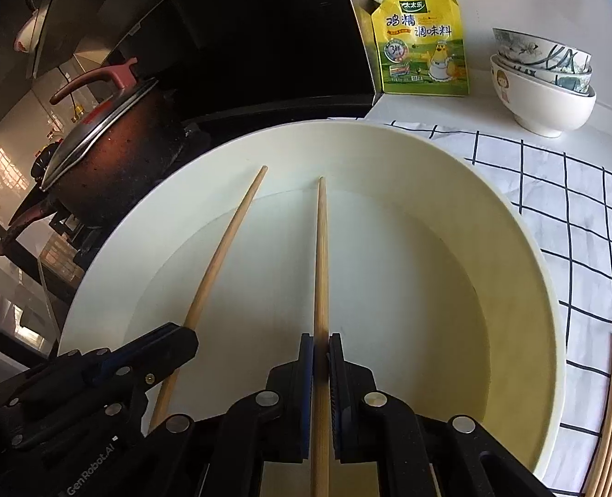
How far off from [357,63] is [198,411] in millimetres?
413

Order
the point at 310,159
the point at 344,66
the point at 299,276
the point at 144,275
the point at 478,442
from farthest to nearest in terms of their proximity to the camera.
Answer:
the point at 344,66, the point at 144,275, the point at 310,159, the point at 299,276, the point at 478,442

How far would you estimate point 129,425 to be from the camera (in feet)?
0.223

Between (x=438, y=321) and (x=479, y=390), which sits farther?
(x=438, y=321)

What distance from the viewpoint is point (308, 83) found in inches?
15.03

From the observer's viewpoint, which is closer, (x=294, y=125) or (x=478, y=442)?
(x=478, y=442)

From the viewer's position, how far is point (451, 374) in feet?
0.374

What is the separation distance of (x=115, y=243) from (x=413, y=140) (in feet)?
0.755

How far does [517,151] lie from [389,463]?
0.906 ft

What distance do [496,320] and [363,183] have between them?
0.410 ft

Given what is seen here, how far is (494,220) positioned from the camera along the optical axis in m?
0.104

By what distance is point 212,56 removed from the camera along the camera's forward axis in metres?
0.401

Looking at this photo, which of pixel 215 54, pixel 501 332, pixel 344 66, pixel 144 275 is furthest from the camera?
pixel 215 54

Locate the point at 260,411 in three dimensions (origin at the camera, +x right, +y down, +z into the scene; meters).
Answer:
(-0.013, 0.044, 0.068)

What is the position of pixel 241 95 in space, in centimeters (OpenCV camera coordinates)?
(-11.9, -28.3, 45.8)

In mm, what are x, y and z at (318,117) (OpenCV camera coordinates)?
(16, -187, 371)

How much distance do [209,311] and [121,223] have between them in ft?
0.363

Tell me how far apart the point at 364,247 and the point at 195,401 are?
0.144m

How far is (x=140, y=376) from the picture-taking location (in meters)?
0.100

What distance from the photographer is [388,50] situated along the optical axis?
0.318 m

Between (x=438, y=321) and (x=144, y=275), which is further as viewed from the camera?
(x=144, y=275)

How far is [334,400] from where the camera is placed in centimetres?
7.7

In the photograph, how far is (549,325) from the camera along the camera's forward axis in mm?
64
